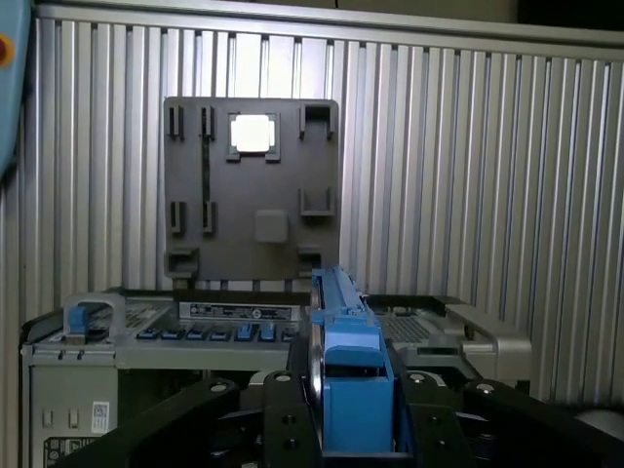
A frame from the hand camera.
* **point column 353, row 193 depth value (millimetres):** 475
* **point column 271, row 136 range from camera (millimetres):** 446
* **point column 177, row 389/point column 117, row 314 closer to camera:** point column 117, row 314
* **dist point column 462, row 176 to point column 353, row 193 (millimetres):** 140
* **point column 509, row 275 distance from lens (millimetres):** 494
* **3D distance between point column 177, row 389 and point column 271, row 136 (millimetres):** 312
